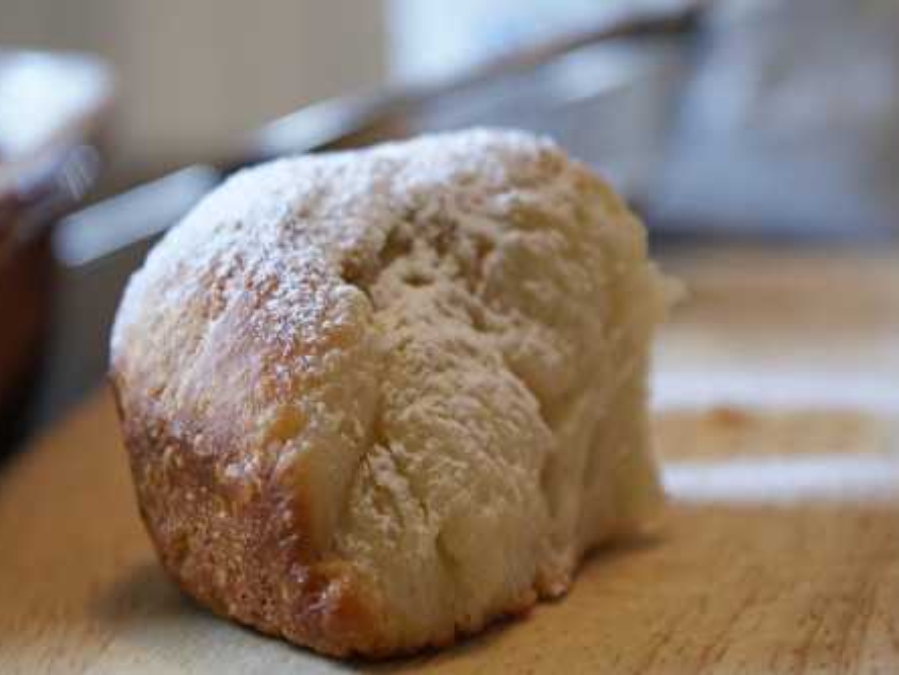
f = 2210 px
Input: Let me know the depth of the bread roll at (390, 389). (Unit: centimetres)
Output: 28.5 centimetres
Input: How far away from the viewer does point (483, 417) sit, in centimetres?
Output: 29.0 centimetres
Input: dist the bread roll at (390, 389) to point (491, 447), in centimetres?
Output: 1.6 centimetres
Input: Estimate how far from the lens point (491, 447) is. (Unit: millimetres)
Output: 289 millimetres
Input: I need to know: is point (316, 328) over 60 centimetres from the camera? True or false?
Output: false
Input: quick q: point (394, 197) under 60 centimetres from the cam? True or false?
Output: true
